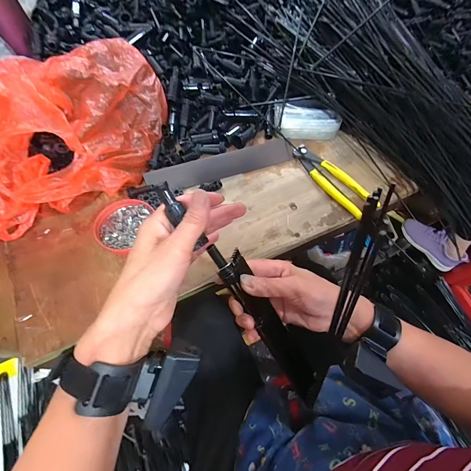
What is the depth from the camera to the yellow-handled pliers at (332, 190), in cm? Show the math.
Edges: (293, 150), (360, 210)
Actual size across the view ~ 14.9 cm
Size in the image = sqrt((360 - 293)**2 + (210 - 150)**2) = 90 px
Focal length ~ 280 px
Distance from the camera = focal length * actual size / size in the image = 280 * 14.9 / 90 = 46.4 cm
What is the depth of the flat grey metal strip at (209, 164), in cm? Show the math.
Edges: (147, 184), (291, 146)
Actual size across the view ~ 24.0 cm
Size in the image = sqrt((291 - 147)**2 + (184 - 146)**2) = 149 px
Distance from the camera = focal length * actual size / size in the image = 280 * 24.0 / 149 = 45.1 cm
